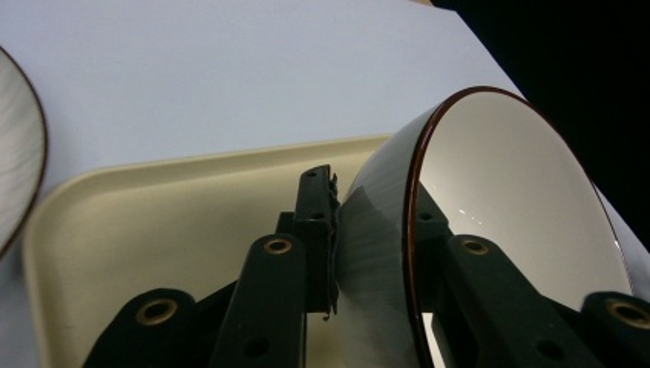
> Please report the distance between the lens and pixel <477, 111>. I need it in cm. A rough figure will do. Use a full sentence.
The range from the camera to pixel <477, 111> is 14 centimeters.
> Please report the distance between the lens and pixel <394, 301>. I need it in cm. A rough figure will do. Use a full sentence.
The range from the camera to pixel <394, 301> is 7 centimeters.
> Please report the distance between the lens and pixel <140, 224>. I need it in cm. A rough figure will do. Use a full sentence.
The range from the camera to pixel <140, 224> is 16 centimeters.
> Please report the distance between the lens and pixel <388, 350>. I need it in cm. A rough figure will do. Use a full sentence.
The range from the camera to pixel <388, 350> is 7 centimeters.
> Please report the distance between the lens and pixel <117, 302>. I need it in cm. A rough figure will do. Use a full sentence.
The range from the camera to pixel <117, 302> is 14 centimeters.
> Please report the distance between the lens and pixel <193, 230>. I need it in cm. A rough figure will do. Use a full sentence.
The range from the camera to pixel <193, 230> is 17 centimeters.
